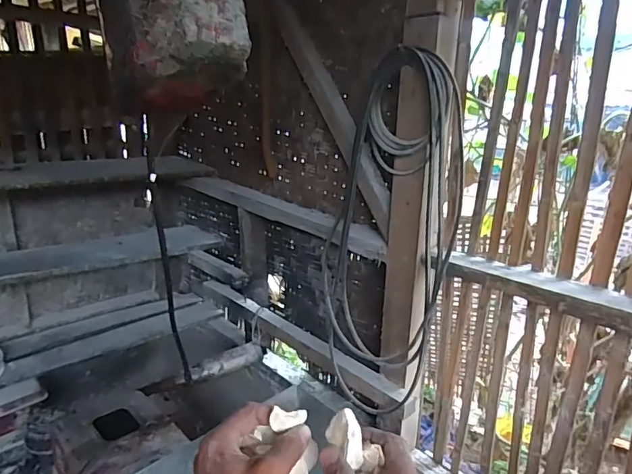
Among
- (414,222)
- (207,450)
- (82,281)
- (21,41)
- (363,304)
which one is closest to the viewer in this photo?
(207,450)

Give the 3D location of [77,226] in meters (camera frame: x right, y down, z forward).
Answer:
(-0.952, -0.042, 1.871)

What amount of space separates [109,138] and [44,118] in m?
0.24

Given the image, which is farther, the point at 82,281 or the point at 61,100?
the point at 82,281

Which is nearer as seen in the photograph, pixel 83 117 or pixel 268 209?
pixel 268 209

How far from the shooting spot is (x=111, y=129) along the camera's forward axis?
1.79 metres

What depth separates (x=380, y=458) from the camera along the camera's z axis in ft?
1.19

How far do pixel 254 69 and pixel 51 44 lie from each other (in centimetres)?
72.3

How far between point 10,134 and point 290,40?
1018 mm

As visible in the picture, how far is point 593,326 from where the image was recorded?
3.016 ft

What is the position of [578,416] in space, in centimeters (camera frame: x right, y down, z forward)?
(56.3, 38.6, 100.3)

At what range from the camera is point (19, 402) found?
5.052 ft

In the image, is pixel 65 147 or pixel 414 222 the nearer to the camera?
pixel 414 222

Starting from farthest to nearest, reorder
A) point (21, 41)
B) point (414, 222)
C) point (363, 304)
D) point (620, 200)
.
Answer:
1. point (21, 41)
2. point (363, 304)
3. point (414, 222)
4. point (620, 200)

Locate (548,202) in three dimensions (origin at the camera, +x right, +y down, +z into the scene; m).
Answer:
(0.469, -0.069, 0.943)

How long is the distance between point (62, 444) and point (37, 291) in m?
0.92

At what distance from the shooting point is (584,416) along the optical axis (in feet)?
3.26

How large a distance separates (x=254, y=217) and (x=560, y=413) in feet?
3.36

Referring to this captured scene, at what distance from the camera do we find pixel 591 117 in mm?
849

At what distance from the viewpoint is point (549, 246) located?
3.147ft

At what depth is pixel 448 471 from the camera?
1.29 meters

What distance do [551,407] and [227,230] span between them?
1.26m

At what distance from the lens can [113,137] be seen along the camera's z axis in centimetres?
183.1
